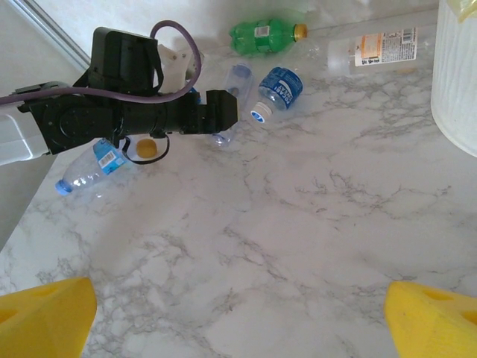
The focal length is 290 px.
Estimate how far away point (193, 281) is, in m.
0.435
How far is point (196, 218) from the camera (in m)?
0.486
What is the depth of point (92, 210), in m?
0.599
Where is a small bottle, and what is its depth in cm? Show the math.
Position in the image: (101, 159)
Opposite edges: (78, 157), (97, 182)
Apparent span = √((97 - 78)² + (182 - 157)²) = 31 px
True span ≈ 6.7 cm
Distance from the camera = focal length · true span / apparent span = 290 · 6.7 / 31 = 62.7 cm
